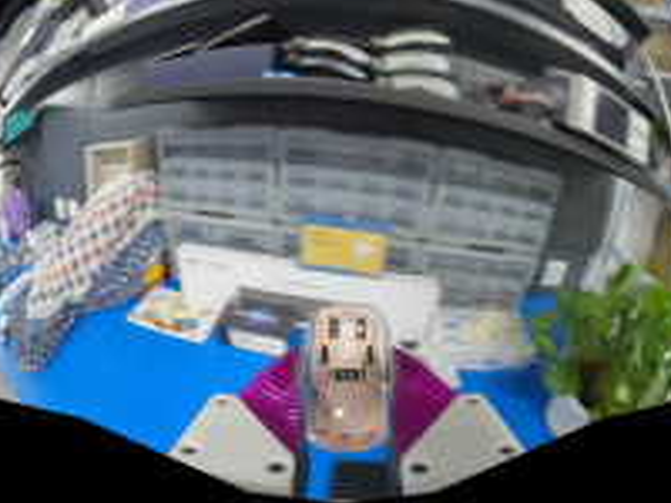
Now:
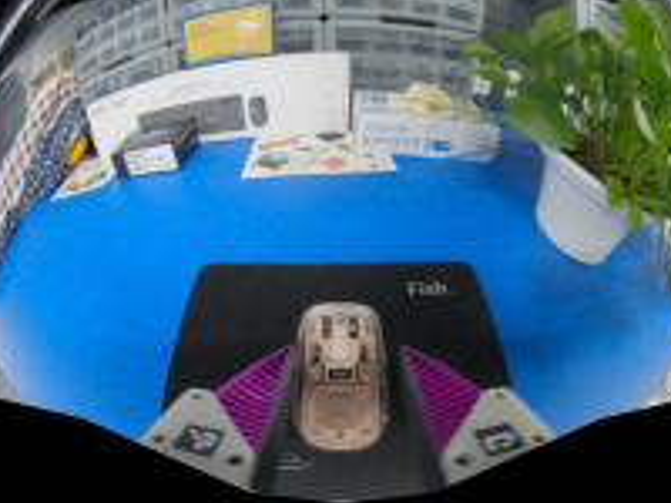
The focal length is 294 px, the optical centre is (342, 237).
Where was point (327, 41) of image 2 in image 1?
[420, 262]
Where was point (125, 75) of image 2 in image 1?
[221, 231]
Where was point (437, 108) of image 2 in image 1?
[495, 338]
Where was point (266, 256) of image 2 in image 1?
[380, 457]
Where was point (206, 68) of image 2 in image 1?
[318, 273]
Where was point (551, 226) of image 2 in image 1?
[554, 423]
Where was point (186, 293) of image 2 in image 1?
[326, 479]
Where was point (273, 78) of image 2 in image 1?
[375, 296]
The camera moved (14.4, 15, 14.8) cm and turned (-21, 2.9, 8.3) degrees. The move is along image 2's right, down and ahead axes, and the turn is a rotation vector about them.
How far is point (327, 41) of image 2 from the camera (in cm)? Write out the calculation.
Same point in image 1: (420, 262)
Lens distortion: too large to triangulate
Depth ≈ 41.8 cm
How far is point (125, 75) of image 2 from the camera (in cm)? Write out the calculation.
Same point in image 1: (221, 231)
Lens distortion: too large to triangulate
Depth ≈ 40.0 cm
